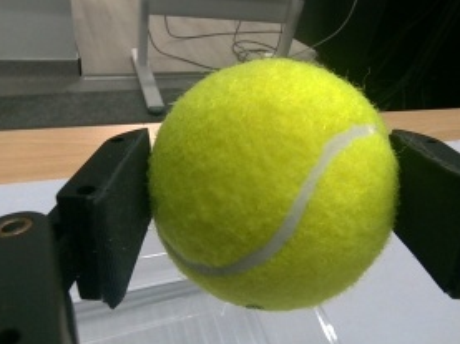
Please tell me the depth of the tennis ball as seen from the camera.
8.1 cm.
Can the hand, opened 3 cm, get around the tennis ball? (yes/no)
No.
